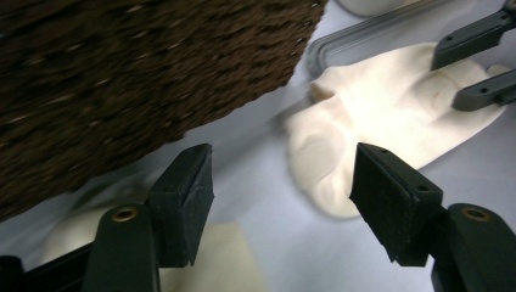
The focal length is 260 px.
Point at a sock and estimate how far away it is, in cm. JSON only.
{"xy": [365, 133], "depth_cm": 16.2}
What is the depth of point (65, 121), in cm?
9.1
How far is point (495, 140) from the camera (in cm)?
19.4
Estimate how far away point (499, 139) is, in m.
0.196
